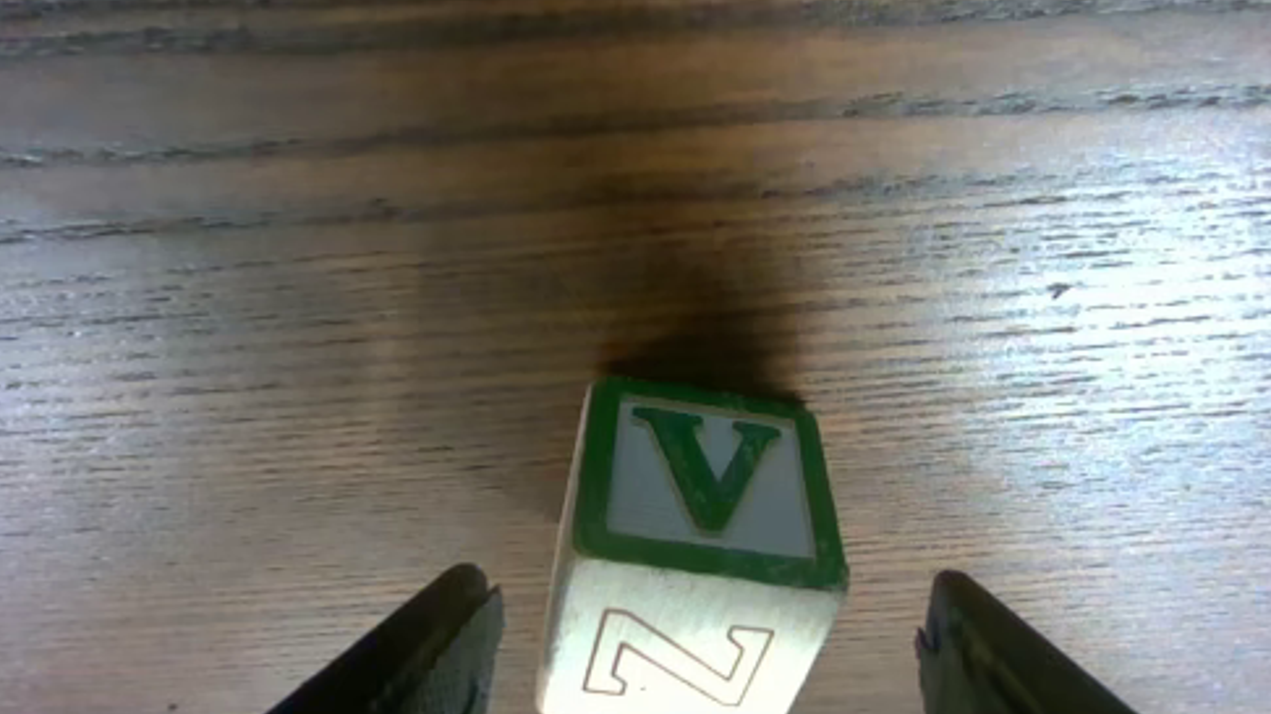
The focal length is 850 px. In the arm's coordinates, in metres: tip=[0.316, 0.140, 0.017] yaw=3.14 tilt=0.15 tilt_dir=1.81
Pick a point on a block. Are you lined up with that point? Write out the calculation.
Block: at (696, 592)
Going straight down, the gripper lands at: (702, 612)
Gap right in the picture ≈ 0.000 m
Gap up in the picture ≈ 0.008 m
Picture right, in the arm's axes = (cos(yaw), sin(yaw)) = (cos(3.14), sin(3.14)) = (-1.000, 0.002)
Picture up, in the arm's axes = (-sin(yaw), cos(yaw)) = (-0.002, -1.000)
Move = gap right × picture right + gap up × picture up = 0.000 × (-1.000, 0.002) + 0.008 × (-0.002, -1.000) = (0.000, -0.008) m
New position = tip + move = (0.316, 0.140) + (0.000, -0.008) = (0.316, 0.132) m
Length of the move = √(0.000² + (-0.008)²) = 0.008 m
Lined up (within 0.02 m)? 0.008 < 0.02, so yes
